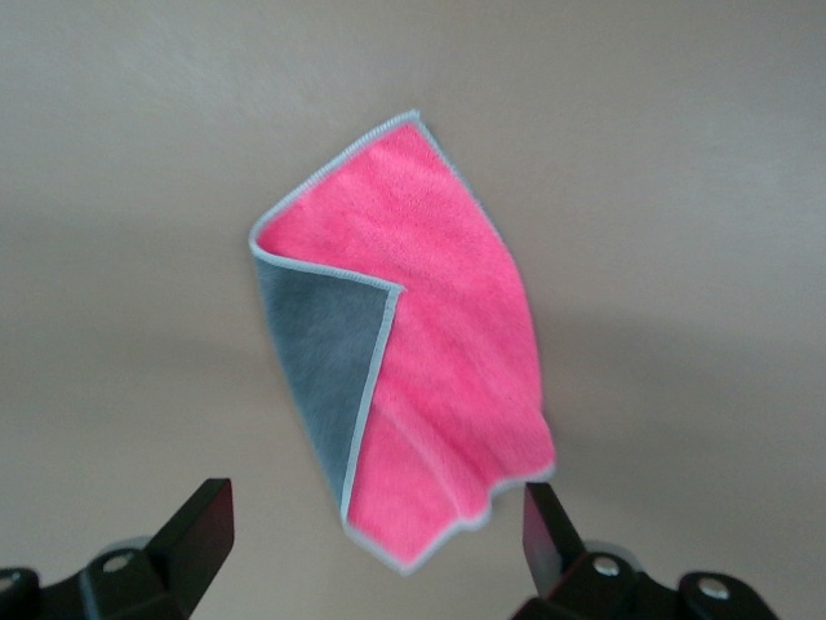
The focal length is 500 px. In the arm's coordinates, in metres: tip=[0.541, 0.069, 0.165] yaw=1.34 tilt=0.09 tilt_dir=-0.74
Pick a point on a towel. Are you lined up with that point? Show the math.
Towel: at (396, 313)
Going straight down, the gripper lands at: (407, 356)
Offset right in the image ≈ -0.007 m
Offset up in the image ≈ 0.028 m
Image right, in the arm's axes = (cos(yaw), sin(yaw)) = (cos(1.34), sin(1.34)) = (0.229, 0.973)
Image up, in the arm's axes = (-sin(yaw), cos(yaw)) = (-0.973, 0.229)
Move = offset right × image right + offset up × image up = -0.007 × (0.229, 0.973) + 0.028 × (-0.973, 0.229) = (-0.029, 0.000) m
Target = tip + move = (0.541, 0.069) + (-0.029, 0.000) = (0.512, 0.069) m
Distance to move = √((-0.029)² + 0.000²) = 0.029 m
Lined up (within 0.02 m)? 0.029 ≥ 0.02, so no
